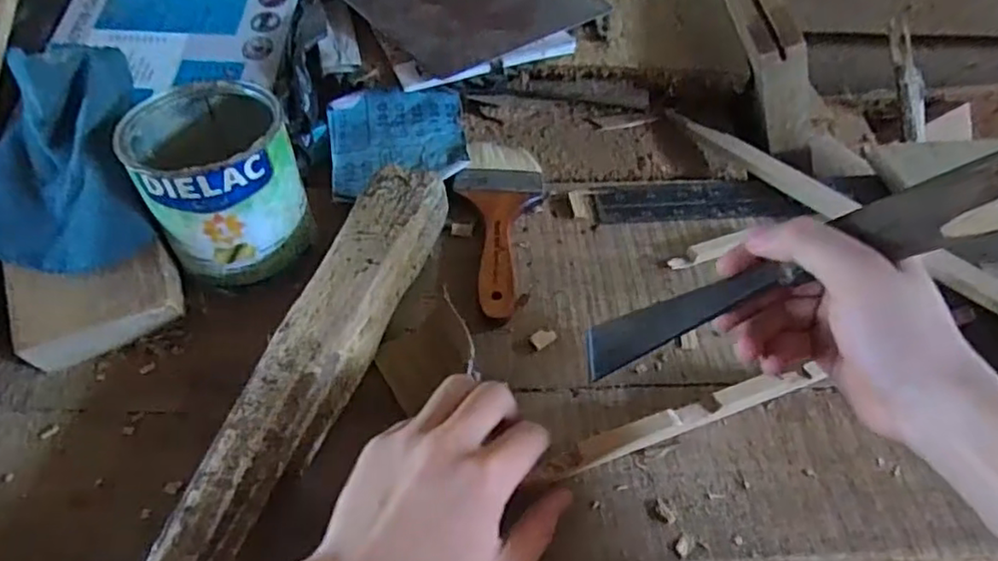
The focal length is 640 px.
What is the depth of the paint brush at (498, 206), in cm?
48.2
